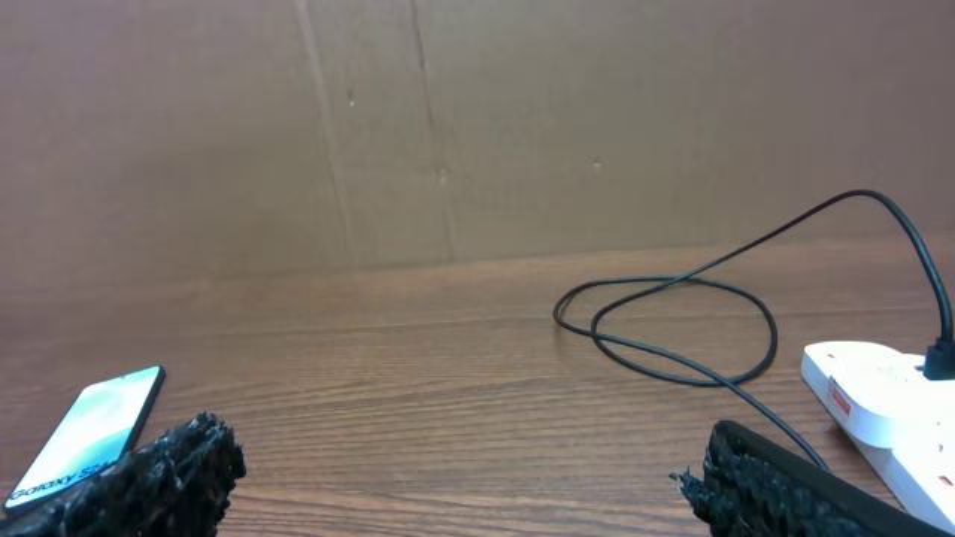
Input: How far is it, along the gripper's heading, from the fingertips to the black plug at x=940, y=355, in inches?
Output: ~6.0 inches
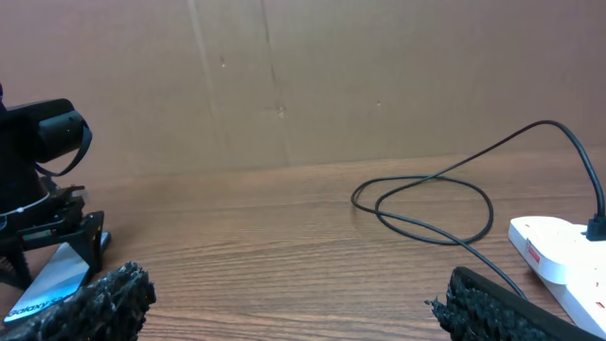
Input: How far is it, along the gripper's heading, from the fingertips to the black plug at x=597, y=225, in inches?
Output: ~6.1 inches
